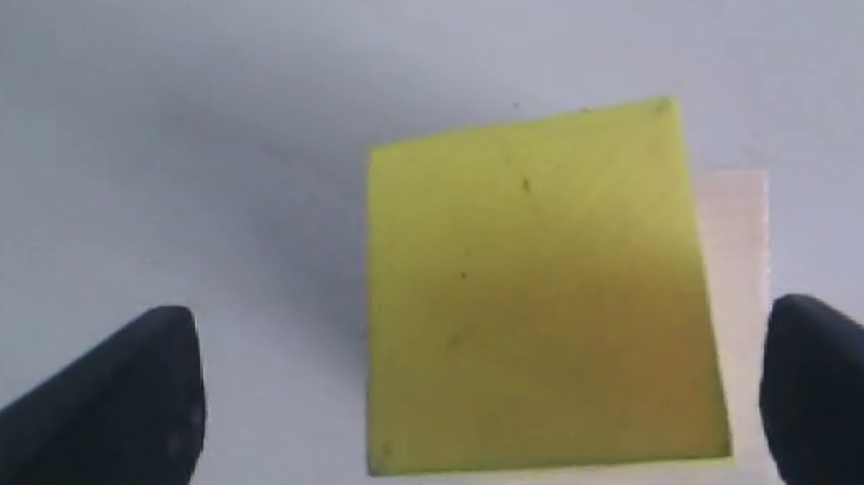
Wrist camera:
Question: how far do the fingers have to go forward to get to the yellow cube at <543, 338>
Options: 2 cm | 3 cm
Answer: 2 cm

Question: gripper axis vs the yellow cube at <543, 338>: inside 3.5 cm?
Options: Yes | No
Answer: Yes

